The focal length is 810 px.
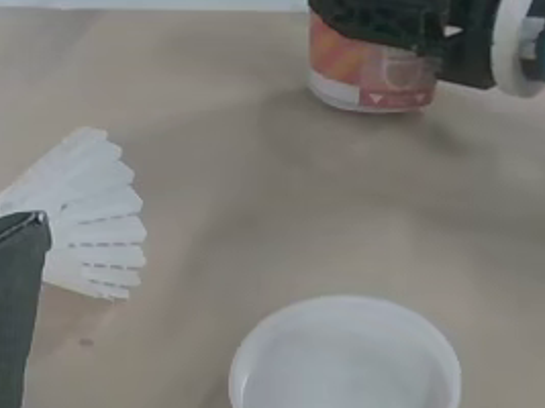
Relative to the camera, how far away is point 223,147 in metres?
0.390

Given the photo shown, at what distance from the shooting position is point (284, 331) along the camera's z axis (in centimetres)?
26.3

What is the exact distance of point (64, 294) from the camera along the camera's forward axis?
28.6cm

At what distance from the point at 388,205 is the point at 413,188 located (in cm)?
1.9

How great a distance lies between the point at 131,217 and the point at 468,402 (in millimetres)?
130

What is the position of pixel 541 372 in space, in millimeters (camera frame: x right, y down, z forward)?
(86, 53, 256)

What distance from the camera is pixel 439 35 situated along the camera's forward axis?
365 millimetres

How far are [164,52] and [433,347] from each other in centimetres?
29.7

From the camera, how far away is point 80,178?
280 millimetres

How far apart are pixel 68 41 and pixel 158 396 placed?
0.322 metres

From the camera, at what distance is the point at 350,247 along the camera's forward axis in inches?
12.71

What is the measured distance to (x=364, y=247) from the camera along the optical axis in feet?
1.060

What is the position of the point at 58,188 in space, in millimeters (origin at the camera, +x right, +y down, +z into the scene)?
(-75, -5, 279)

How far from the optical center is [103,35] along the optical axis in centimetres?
51.8

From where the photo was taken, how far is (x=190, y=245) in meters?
0.318

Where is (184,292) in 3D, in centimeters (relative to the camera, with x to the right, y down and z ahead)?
(-3.2, 3.2, 29.1)

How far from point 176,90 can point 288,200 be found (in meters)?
0.125
